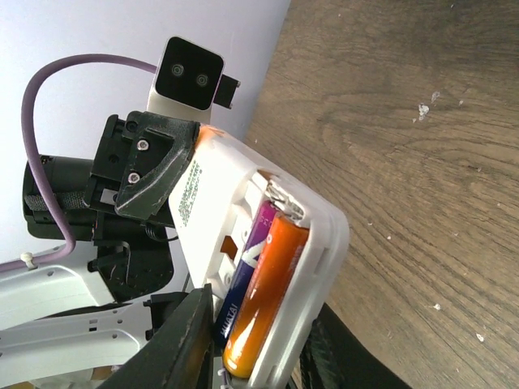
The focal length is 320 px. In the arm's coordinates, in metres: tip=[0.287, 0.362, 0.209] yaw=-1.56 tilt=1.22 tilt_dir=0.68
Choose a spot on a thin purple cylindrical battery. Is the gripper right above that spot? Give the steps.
Thin purple cylindrical battery: pixel (228, 315)
Spot straight below the gripper: right of the image
Offset right in the image ≈ 0.004 m
Offset up in the image ≈ -0.003 m
Image right, in the arm's axes = (cos(yaw), sin(yaw)) = (cos(-1.56), sin(-1.56)) = (0.011, -1.000)
Image up, in the arm's axes = (-sin(yaw), cos(yaw)) = (1.000, 0.011)
Move = offset right × image right + offset up × image up = 0.004 × (0.011, -1.000) + (-0.003) × (1.000, 0.011) = (-0.003, -0.004) m
Target = tip + move = (0.287, 0.362) + (-0.003, -0.004) = (0.284, 0.358) m
Distance to move = √((-0.003)² + (-0.004)²) = 0.005 m
Lined up (within 0.02 m)? 0.005 < 0.02, so yes
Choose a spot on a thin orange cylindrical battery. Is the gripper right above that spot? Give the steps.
Thin orange cylindrical battery: pixel (287, 238)
Spot straight below the gripper: right of the image
Offset right in the image ≈ 0.030 m (measured in the arm's xy plane; from this camera angle, the point appears left of the landing spot)
Offset up in the image ≈ 0.013 m
Image right, in the arm's axes = (cos(yaw), sin(yaw)) = (cos(-1.56), sin(-1.56)) = (0.011, -1.000)
Image up, in the arm's axes = (-sin(yaw), cos(yaw)) = (1.000, 0.011)
Move = offset right × image right + offset up × image up = 0.030 × (0.011, -1.000) + 0.013 × (1.000, 0.011) = (0.013, -0.030) m
Target = tip + move = (0.287, 0.362) + (0.013, -0.030) = (0.300, 0.332) m
Distance to move = √(0.013² + (-0.030)²) = 0.033 m
Lined up (within 0.02 m)? 0.033 ≥ 0.02, so no
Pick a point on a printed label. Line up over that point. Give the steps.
Printed label: pixel (191, 185)
Spot straight below the gripper: right of the image
Offset right in the image ≈ -0.037 m
Offset up in the image ≈ 0.051 m
Image right, in the arm's axes = (cos(yaw), sin(yaw)) = (cos(-1.56), sin(-1.56)) = (0.011, -1.000)
Image up, in the arm's axes = (-sin(yaw), cos(yaw)) = (1.000, 0.011)
Move = offset right × image right + offset up × image up = -0.037 × (0.011, -1.000) + 0.051 × (1.000, 0.011) = (0.051, 0.038) m
Target = tip + move = (0.287, 0.362) + (0.051, 0.038) = (0.338, 0.400) m
Distance to move = √(0.051² + 0.038²) = 0.064 m
Lined up already (within 0.02 m)? 0.064 ≥ 0.02, so no
